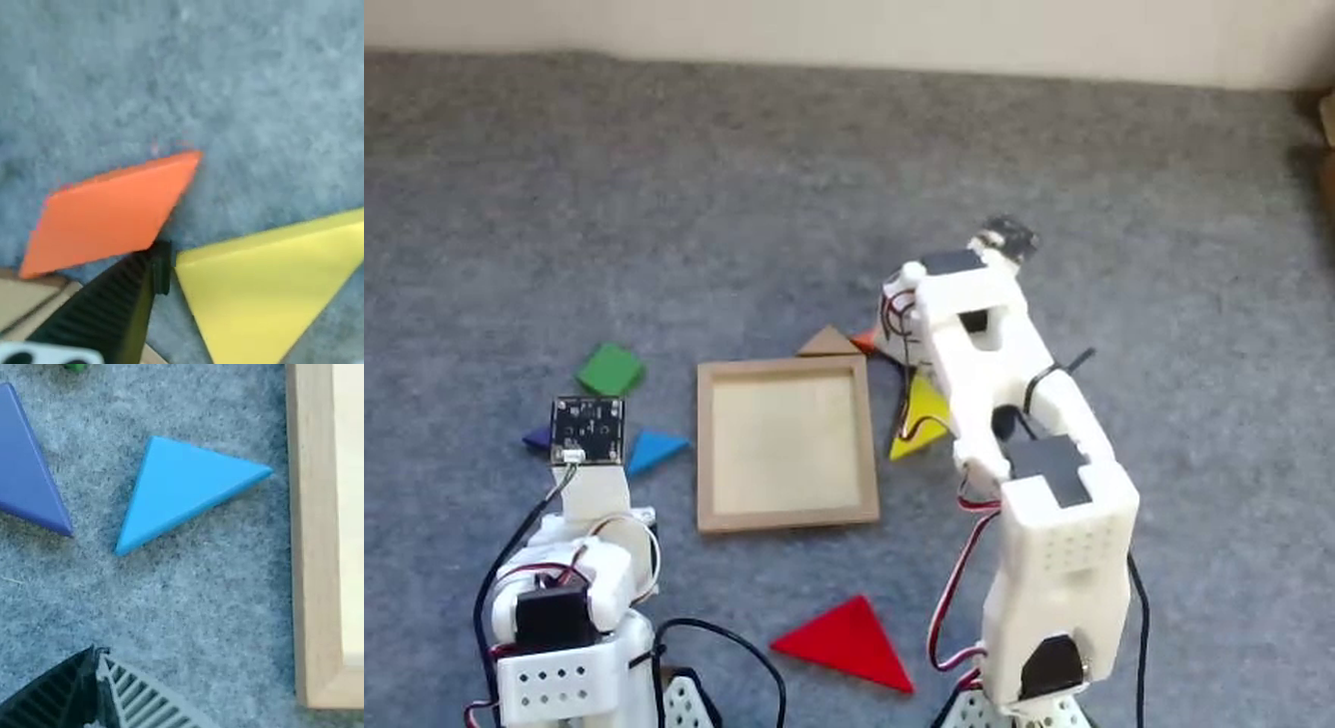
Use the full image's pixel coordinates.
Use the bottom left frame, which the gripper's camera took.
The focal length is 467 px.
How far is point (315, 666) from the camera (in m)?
0.122
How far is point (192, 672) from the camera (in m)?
0.131
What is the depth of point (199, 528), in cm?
13.4
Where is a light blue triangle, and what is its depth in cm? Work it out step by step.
Position in the image: (184, 484)
Opposite edges: (154, 436), (195, 514)
Span in pixels = √((195 - 154)² + (514 - 436)²) = 88 px
Real span ≈ 2.4 cm
Distance = focal length × real span / span in pixels = 467 × 2.4 / 88 = 12.7 cm
